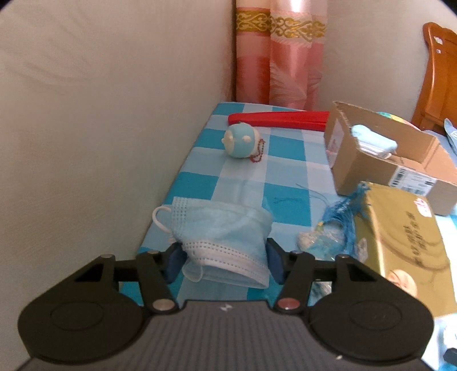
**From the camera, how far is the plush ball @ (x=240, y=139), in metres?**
0.254 m

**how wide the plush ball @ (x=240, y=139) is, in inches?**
1.7 in

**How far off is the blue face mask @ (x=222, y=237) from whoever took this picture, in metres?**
0.123 m

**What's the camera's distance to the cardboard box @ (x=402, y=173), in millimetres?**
179 mm

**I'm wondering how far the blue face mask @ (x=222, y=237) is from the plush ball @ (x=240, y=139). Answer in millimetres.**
161 mm

